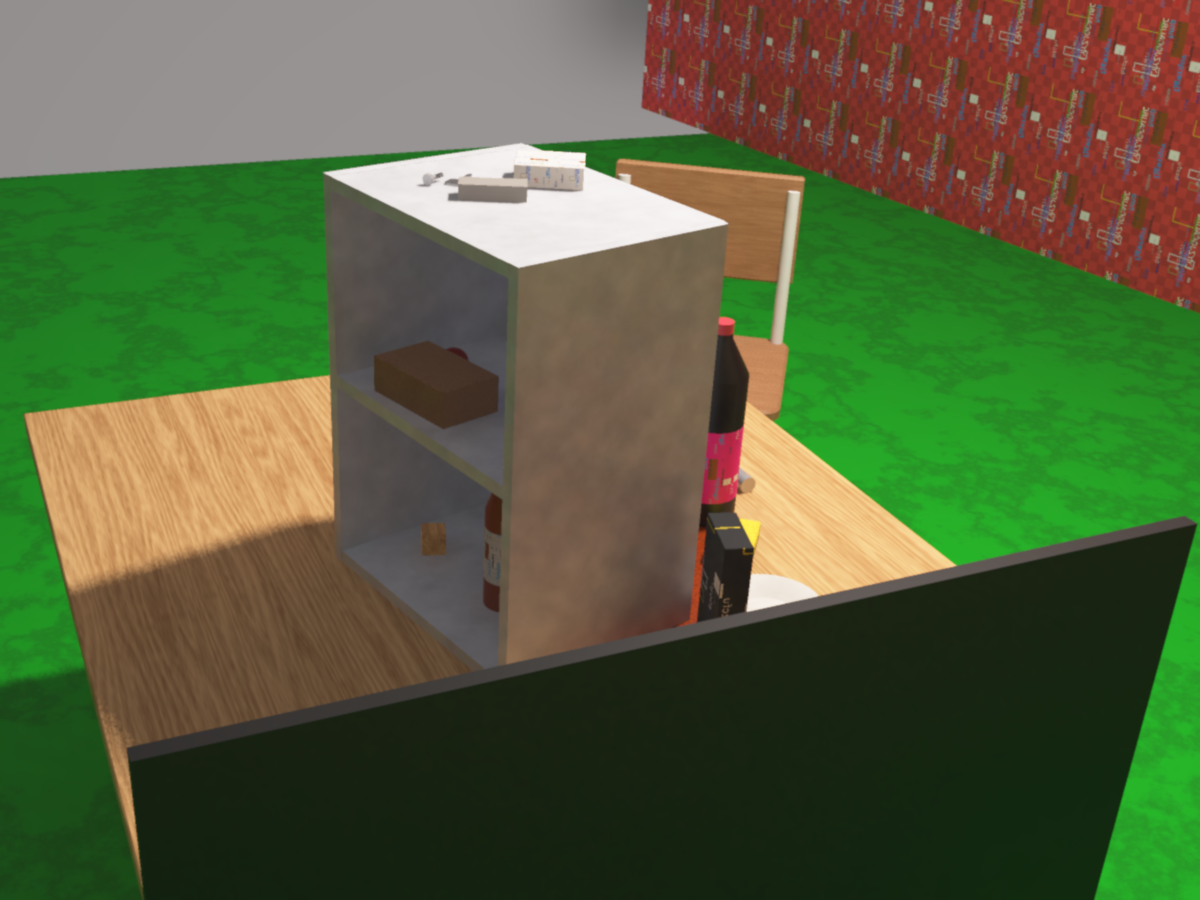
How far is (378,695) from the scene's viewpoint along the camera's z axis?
1.285 meters

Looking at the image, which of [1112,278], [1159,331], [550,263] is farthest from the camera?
[1112,278]

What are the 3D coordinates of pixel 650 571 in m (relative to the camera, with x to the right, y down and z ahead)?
(0.064, 0.153, 1.812)

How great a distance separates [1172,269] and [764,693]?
13.667 feet

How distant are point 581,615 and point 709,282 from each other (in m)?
0.434

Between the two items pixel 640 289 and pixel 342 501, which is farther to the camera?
pixel 342 501

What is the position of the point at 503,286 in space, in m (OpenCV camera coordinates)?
(-0.134, -0.226, 1.987)

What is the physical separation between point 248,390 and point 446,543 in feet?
2.132

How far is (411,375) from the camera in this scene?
1.756 meters

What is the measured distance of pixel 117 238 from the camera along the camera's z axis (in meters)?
5.128

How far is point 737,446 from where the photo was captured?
6.854 ft

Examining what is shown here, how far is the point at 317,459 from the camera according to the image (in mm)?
2260

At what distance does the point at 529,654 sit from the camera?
67.91 inches

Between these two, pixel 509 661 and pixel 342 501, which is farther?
pixel 342 501

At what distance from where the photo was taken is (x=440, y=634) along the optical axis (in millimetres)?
1817

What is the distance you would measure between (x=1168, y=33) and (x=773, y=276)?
2483 millimetres

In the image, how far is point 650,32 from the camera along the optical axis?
720.5 centimetres

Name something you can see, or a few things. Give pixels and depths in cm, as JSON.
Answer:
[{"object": "block", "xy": [433, 539], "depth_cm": 197.2}]
